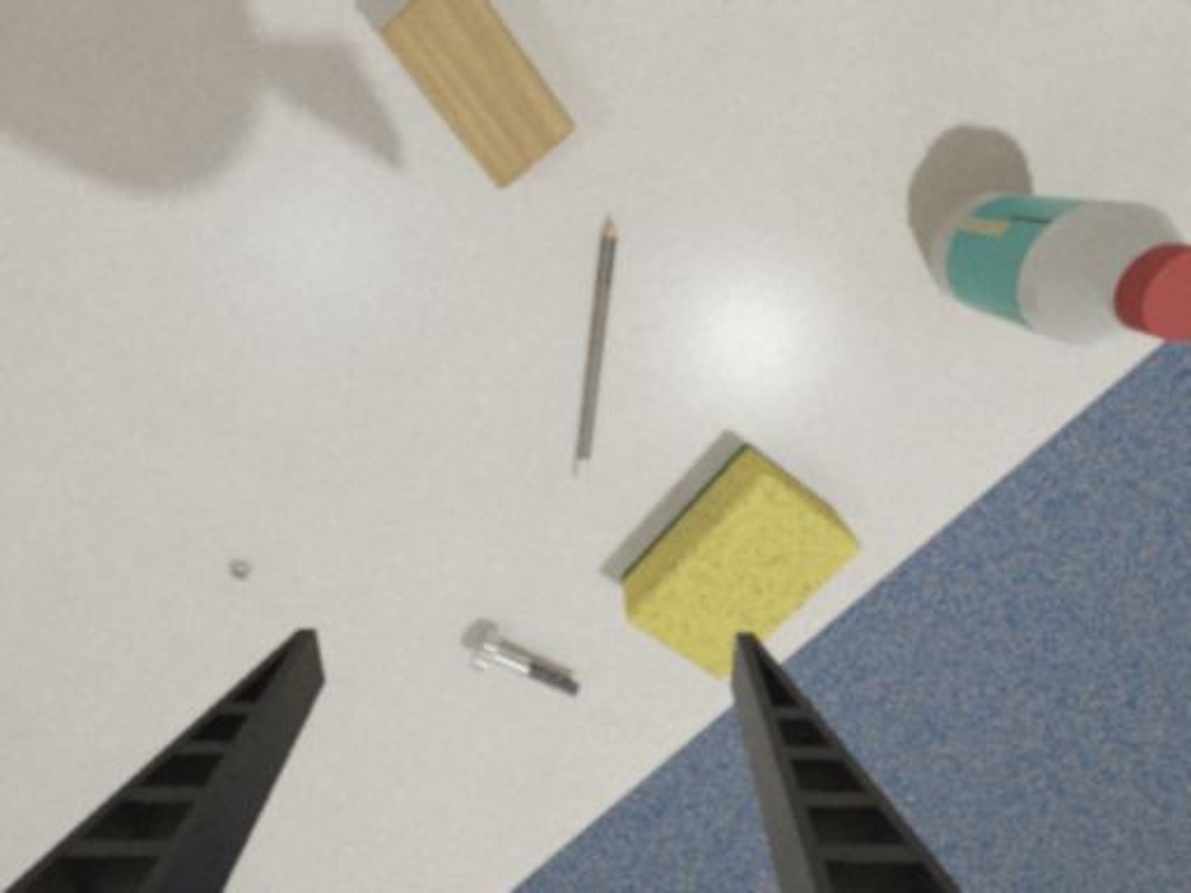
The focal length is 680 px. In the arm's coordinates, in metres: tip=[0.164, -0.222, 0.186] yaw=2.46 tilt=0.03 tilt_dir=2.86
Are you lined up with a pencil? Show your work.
Pencil: pixel (596, 349)
Where the gripper would land: (556, 328)
Offset right in the picture ≈ 0.019 m
Offset up in the picture ≈ -0.009 m
Picture right, in the arm's axes = (cos(yaw), sin(yaw)) = (cos(2.46), sin(2.46)) = (-0.777, 0.630)
Picture up, in the arm's axes = (-sin(yaw), cos(yaw)) = (-0.630, -0.777)
Move = offset right × picture right + offset up × picture up = 0.019 × (-0.777, 0.630) + (-0.009) × (-0.630, -0.777) = (-0.009, 0.019) m
Goal = tip + move = (0.164, -0.222) + (-0.009, 0.019) = (0.155, -0.203) m
Length of the move = √((-0.009)² + 0.019²) = 0.021 m
Lined up (within 0.02 m)? 0.021 ≥ 0.02, so no
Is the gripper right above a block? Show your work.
Block: pixel (480, 84)
Where the gripper would land: (556, 328)
Offset right in the picture ≈ -0.026 m
Offset up in the picture ≈ 0.101 m
Picture right, in the arm's axes = (cos(yaw), sin(yaw)) = (cos(2.46), sin(2.46)) = (-0.777, 0.630)
Picture up, in the arm's axes = (-sin(yaw), cos(yaw)) = (-0.630, -0.777)
Move = offset right × picture right + offset up × picture up = -0.026 × (-0.777, 0.630) + 0.101 × (-0.630, -0.777) = (-0.043, -0.095) m
Goal = tip + move = (0.164, -0.222) + (-0.043, -0.095) = (0.121, -0.317) m
Length of the move = √((-0.043)² + (-0.095)²) = 0.104 m
Lined up (within 0.02 m)? 0.104 ≥ 0.02, so no
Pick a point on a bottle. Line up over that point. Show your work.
Bottle: pixel (1066, 266)
Where the gripper would land: (556, 328)
Offset right in the picture ≈ 0.181 m
Offset up in the picture ≈ 0.043 m
Picture right, in the arm's axes = (cos(yaw), sin(yaw)) = (cos(2.46), sin(2.46)) = (-0.777, 0.630)
Picture up, in the arm's axes = (-sin(yaw), cos(yaw)) = (-0.630, -0.777)
Move = offset right × picture right + offset up × picture up = 0.181 × (-0.777, 0.630) + 0.043 × (-0.630, -0.777) = (-0.168, 0.081) m
Goal = tip + move = (0.164, -0.222) + (-0.168, 0.081) = (-0.004, -0.141) m
Length of the move = √((-0.168)² + 0.081²) = 0.187 m
Lined up to begin with (within 0.02 m)? 0.187 ≥ 0.02, so no
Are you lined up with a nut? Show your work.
Nut: pixel (240, 575)
Where the gripper would land: (556, 328)
Offset right in the picture ≈ -0.176 m
Offset up in the picture ≈ -0.138 m
Picture right, in the arm's axes = (cos(yaw), sin(yaw)) = (cos(2.46), sin(2.46)) = (-0.777, 0.630)
Picture up, in the arm's axes = (-sin(yaw), cos(yaw)) = (-0.630, -0.777)
Move = offset right × picture right + offset up × picture up = -0.176 × (-0.777, 0.630) + (-0.138) × (-0.630, -0.777) = (0.224, -0.004) m
Goal = tip + move = (0.164, -0.222) + (0.224, -0.004) = (0.388, -0.226) m
Length of the move = √(0.224² + (-0.004)²) = 0.224 m
Lined up (within 0.02 m)? 0.224 ≥ 0.02, so no
